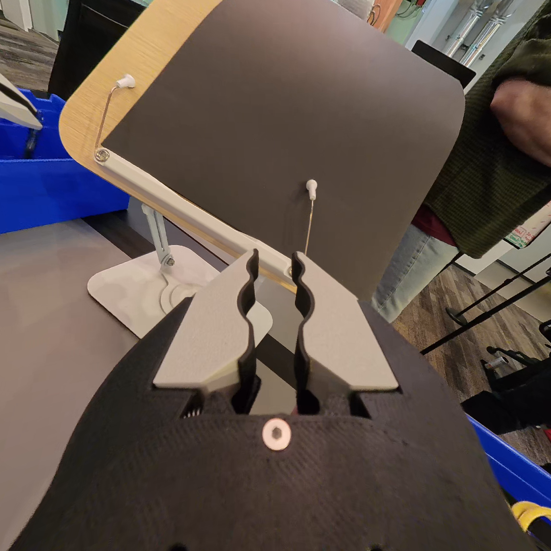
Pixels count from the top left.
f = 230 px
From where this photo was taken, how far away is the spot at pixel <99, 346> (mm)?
255 millimeters.
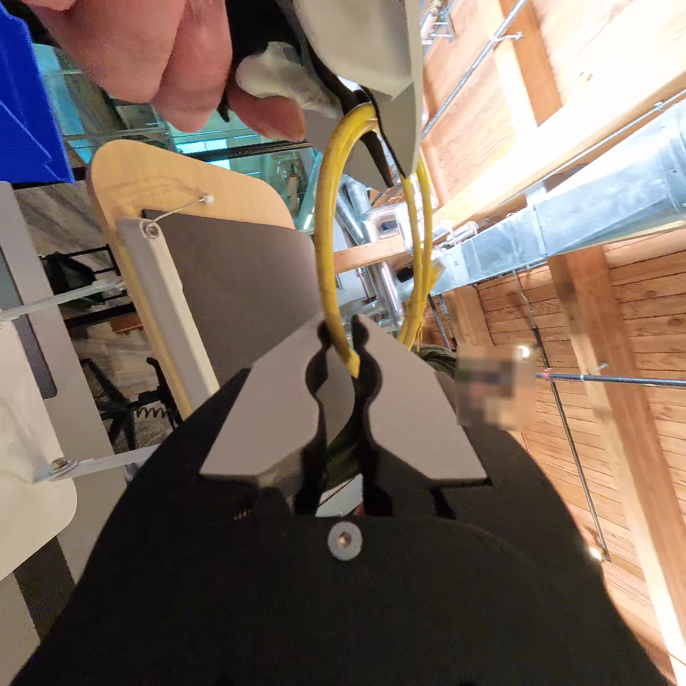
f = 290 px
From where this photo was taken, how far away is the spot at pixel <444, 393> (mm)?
86 millimeters.
